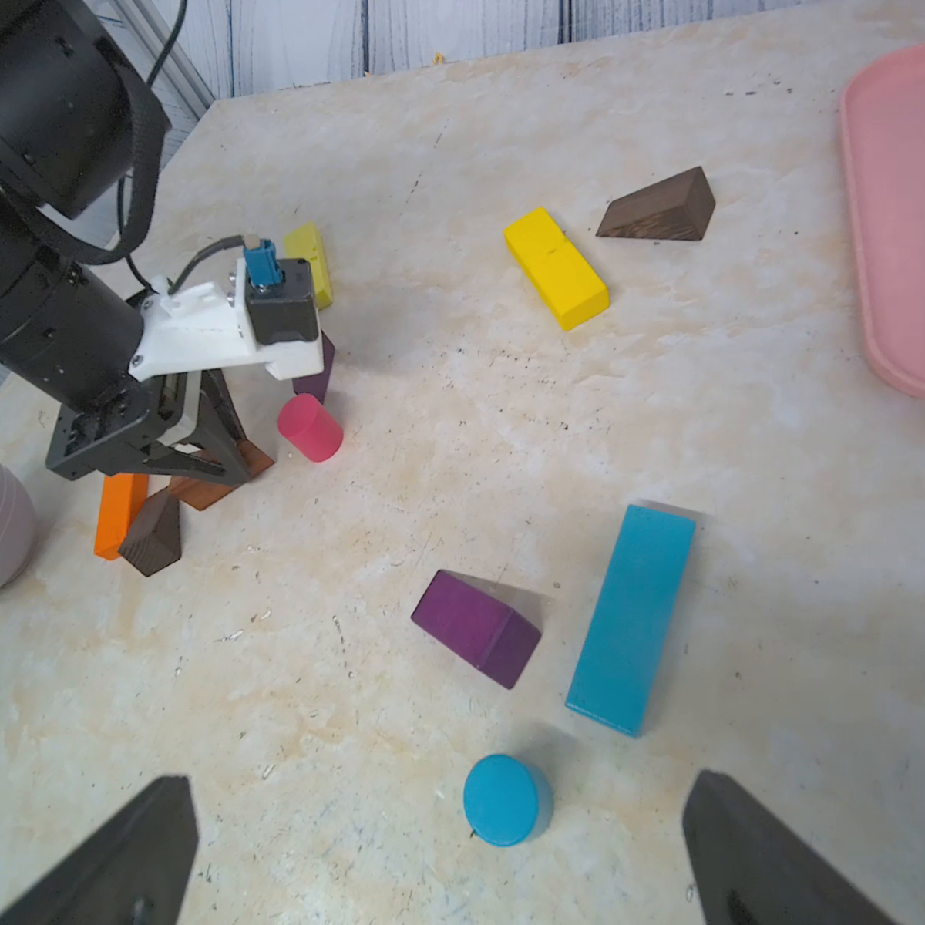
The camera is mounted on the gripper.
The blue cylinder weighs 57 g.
Could you tell me the side and height adjustment to line the gripper up with the blue cylinder at pixel (506,801) in cm? Round it. 2 centimetres right, 9 centimetres down
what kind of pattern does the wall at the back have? vertical wood planks
If the end effector travels 5 centimetres straight along where it's pointed, does it stop short of the teal bar at pixel (632,617)? (Y/N) Y
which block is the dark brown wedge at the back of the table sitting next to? the yellow block
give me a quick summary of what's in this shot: A black and white robot arm reaches over a mottled beige tabletop scattered with coloured blocks and cylinders, with part of a pink tray at the right edge.
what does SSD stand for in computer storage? solid-state drive
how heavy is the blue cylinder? The blue cylinder weighs 57 g.
teleop check: sideways distance from claw to the teal bar at pixel (632,617) in cm? Round it. 8 centimetres right
